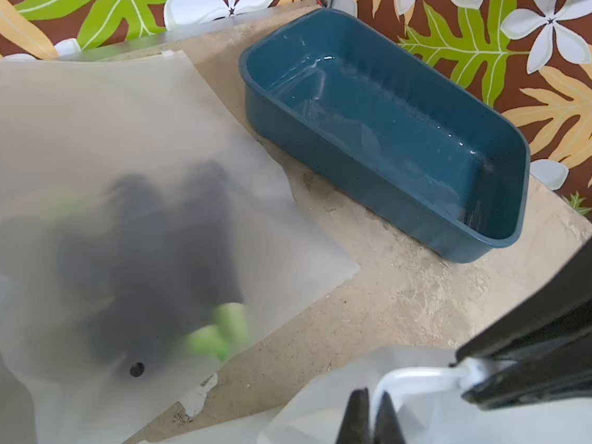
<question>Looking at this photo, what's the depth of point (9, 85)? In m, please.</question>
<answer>0.377</answer>
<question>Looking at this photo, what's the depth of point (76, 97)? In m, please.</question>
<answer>0.401</answer>
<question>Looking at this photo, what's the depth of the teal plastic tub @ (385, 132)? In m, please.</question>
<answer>0.488</answer>
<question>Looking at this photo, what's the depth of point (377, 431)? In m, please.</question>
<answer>0.077</answer>
